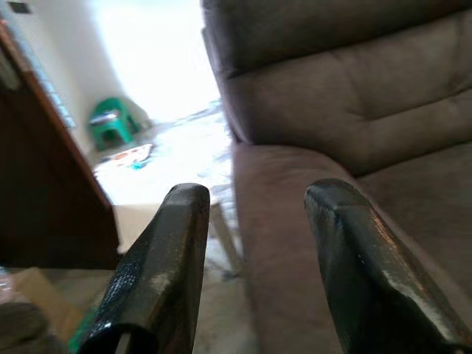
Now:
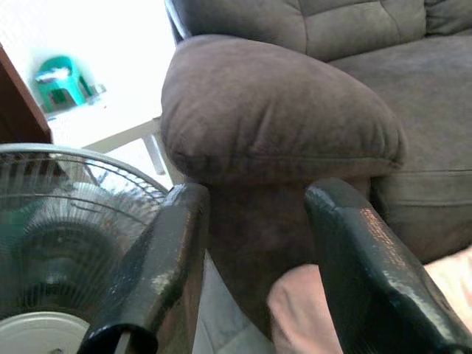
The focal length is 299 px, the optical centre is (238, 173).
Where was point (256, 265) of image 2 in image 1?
out of view
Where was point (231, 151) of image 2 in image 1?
out of view
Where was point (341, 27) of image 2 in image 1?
[407, 130]
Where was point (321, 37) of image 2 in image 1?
[386, 141]
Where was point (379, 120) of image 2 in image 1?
out of view
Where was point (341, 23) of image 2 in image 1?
[408, 126]
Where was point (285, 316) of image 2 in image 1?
out of view
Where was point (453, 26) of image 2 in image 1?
out of view
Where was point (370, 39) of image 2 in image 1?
[439, 138]
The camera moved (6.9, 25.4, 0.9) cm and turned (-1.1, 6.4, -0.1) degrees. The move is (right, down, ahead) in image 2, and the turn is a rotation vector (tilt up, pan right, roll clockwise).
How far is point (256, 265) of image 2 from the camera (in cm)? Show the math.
Same point in image 1: out of view, so can't triangulate
Depth by eye: about 38.9 cm
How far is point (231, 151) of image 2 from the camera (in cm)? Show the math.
Same point in image 1: out of view, so can't triangulate
Depth by eye: about 26.2 cm
